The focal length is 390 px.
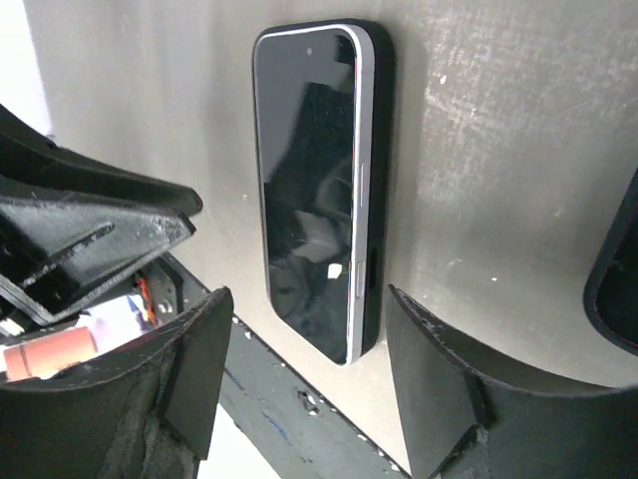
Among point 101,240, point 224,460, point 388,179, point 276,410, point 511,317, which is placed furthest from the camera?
point 224,460

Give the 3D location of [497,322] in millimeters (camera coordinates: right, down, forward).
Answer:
(67, 30, 145)

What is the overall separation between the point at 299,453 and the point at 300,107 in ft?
0.78

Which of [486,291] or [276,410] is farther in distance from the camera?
[276,410]

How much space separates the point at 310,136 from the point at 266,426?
0.24 metres

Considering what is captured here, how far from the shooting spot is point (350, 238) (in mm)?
158

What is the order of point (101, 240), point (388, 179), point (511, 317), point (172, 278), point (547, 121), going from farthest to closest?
point (172, 278) > point (101, 240) > point (388, 179) > point (511, 317) > point (547, 121)

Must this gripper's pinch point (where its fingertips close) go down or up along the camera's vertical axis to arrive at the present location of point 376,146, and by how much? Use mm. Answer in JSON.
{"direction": "up", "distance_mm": 57}

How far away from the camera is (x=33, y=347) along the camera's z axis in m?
0.68

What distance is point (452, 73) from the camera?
131 millimetres

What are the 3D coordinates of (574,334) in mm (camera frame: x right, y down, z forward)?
(84, 30, 127)

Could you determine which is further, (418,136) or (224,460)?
(224,460)

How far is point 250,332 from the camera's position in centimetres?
28.7

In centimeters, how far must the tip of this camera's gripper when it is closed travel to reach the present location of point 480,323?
6.7

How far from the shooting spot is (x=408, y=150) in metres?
0.15

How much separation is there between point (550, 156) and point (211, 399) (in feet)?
0.41

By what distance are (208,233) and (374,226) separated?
16.2 centimetres

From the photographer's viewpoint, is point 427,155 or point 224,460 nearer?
point 427,155

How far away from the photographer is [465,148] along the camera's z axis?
13.5 cm

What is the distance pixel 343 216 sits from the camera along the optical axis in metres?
0.16

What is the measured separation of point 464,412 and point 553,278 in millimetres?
76

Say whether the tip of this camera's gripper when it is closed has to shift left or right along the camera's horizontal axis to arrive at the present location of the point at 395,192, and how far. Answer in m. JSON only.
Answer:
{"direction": "right", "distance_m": 0.035}

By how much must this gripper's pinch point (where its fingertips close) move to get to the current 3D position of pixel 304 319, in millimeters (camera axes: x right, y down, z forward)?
(-4, 20, 55)

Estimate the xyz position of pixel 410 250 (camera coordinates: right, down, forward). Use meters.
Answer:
(0.038, 0.003, 0.165)

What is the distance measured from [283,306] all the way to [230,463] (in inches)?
10.43

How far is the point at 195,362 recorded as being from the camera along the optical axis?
0.10 metres

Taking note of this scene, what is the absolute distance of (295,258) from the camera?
19.5 cm
